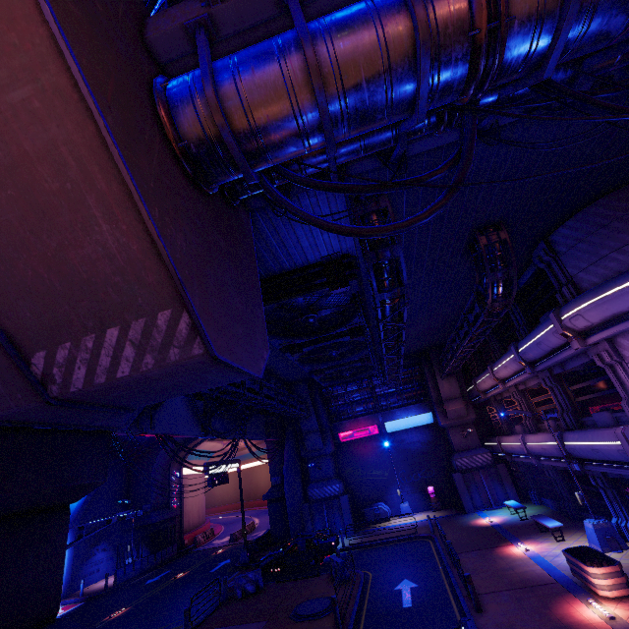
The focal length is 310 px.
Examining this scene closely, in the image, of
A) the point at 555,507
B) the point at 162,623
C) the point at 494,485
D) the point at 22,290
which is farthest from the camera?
the point at 494,485

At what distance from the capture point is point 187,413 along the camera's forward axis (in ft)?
56.6

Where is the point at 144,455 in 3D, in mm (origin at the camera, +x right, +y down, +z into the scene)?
(-18732, 15583, 34750)

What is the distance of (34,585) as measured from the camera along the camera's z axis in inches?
231

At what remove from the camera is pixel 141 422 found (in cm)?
1377

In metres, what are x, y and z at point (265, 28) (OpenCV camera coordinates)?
(-0.82, -4.82, 5.29)

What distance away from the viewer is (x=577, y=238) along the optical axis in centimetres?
1241

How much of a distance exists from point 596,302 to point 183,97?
544 inches

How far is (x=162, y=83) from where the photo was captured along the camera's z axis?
4961 millimetres

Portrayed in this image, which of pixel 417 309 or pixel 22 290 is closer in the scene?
pixel 22 290

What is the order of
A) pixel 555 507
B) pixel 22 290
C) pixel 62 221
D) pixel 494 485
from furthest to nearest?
1. pixel 494 485
2. pixel 555 507
3. pixel 22 290
4. pixel 62 221

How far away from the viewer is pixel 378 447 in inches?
1204

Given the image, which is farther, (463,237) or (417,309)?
(417,309)

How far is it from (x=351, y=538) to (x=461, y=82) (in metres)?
28.5

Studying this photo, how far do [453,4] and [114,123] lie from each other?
4729 mm

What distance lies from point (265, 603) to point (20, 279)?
18636 mm

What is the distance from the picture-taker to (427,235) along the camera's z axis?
12.2 meters

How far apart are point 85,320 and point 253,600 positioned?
19.0 meters

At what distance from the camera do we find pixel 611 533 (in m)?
13.4

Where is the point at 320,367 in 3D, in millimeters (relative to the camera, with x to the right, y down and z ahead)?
(441, 3626, 21688)

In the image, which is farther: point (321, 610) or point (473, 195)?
point (321, 610)

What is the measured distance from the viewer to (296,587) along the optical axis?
55.2 feet

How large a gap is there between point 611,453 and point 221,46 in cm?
1747
